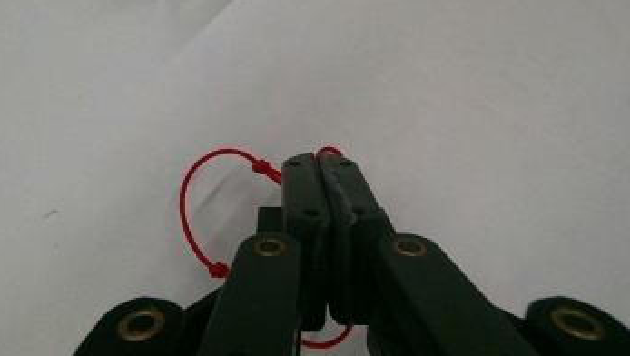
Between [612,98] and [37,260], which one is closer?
[37,260]

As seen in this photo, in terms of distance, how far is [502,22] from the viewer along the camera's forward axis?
0.16 meters

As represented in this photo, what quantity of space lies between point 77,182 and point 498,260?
0.14 meters

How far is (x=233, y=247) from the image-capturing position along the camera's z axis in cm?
12.5

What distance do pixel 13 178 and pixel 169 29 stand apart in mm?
79

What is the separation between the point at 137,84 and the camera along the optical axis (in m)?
0.14

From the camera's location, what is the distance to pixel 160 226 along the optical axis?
125 mm

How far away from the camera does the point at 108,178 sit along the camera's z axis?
130 millimetres

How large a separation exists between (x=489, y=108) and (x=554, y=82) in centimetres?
2.8

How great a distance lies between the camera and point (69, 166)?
13.1 centimetres

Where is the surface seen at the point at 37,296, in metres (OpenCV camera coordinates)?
(-0.086, 0.037, 0.115)

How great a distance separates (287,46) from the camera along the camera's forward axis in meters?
0.15

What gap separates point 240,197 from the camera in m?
0.13

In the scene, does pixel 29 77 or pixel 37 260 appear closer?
pixel 37 260

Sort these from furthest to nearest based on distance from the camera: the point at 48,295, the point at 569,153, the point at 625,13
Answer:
the point at 625,13 → the point at 569,153 → the point at 48,295

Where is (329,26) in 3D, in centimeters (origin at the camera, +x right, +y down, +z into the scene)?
(0.5, -5.9, 15.6)

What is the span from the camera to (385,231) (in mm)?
85

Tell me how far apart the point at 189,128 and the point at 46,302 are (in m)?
0.07

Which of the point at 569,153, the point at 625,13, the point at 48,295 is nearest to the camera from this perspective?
the point at 48,295

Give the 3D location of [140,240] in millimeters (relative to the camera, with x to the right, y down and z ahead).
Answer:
(-56, 20, 123)

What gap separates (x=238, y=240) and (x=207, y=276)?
0.048 feet

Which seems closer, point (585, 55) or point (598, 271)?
point (598, 271)

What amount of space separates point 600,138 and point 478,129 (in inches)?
1.62
